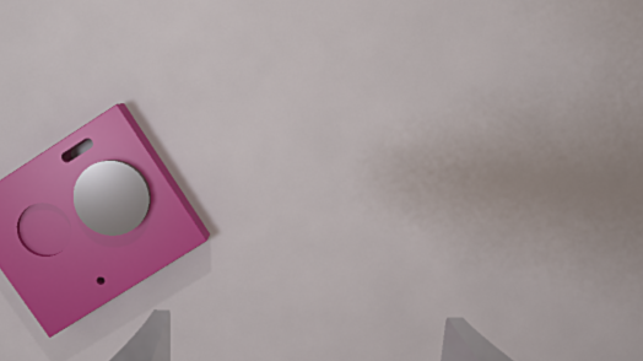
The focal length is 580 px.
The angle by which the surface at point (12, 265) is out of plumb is 90 deg.
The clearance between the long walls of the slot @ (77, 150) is 7 mm.
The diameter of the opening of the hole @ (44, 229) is 35 mm.
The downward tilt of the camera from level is 80 deg.
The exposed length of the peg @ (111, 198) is 6 mm.
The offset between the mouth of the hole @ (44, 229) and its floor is 4 mm.
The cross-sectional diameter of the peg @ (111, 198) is 47 mm.
